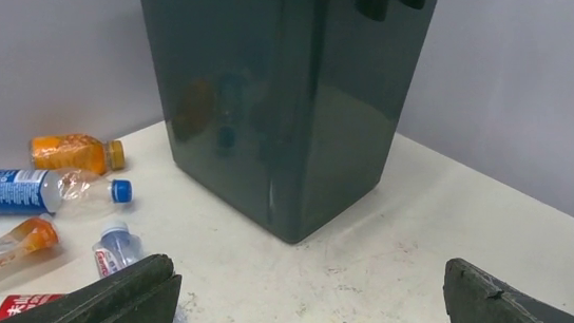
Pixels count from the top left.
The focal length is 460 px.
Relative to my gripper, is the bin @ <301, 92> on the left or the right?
Left
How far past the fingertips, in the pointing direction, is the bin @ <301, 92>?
0.284 m
